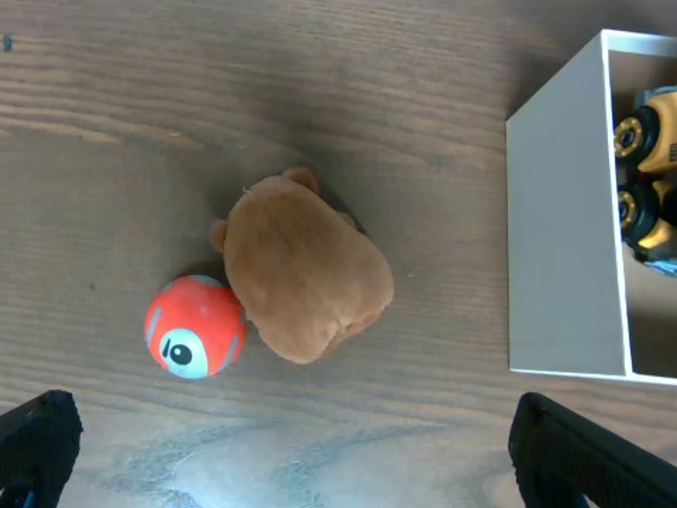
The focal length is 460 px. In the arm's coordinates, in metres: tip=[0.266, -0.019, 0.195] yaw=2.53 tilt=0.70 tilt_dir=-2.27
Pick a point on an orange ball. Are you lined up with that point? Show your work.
Orange ball: pixel (195, 322)
Where the gripper would land if it went straight down: (262, 383)
Error right in the image ≈ -0.038 m
Error up in the image ≈ 0.033 m
Image right, in the arm's axes = (cos(yaw), sin(yaw)) = (cos(2.53), sin(2.53)) = (-0.819, 0.574)
Image up, in the arm's axes = (-sin(yaw), cos(yaw)) = (-0.574, -0.819)
Move = error right × image right + error up × image up = -0.038 × (-0.819, 0.574) + 0.033 × (-0.574, -0.819) = (0.012, -0.049) m
Target = tip + move = (0.266, -0.019) + (0.012, -0.049) = (0.278, -0.068) m
Length of the move = √(0.012² + (-0.049)²) = 0.050 m
Lined up (within 0.02 m)? 0.050 ≥ 0.02, so no
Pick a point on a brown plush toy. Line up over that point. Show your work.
Brown plush toy: pixel (308, 273)
Where the gripper would land if it went straight down: (262, 383)
Error right in the image ≈ 0.020 m
Error up in the image ≈ 0.055 m
Image right, in the arm's axes = (cos(yaw), sin(yaw)) = (cos(2.53), sin(2.53)) = (-0.819, 0.574)
Image up, in the arm's axes = (-sin(yaw), cos(yaw)) = (-0.574, -0.819)
Move = error right × image right + error up × image up = 0.020 × (-0.819, 0.574) + 0.055 × (-0.574, -0.819) = (-0.048, -0.034) m
Target = tip + move = (0.266, -0.019) + (-0.048, -0.034) = (0.218, -0.053) m
Length of the move = √((-0.048)² + (-0.034)²) = 0.059 m
Lined up already (within 0.02 m)? 0.059 ≥ 0.02, so no
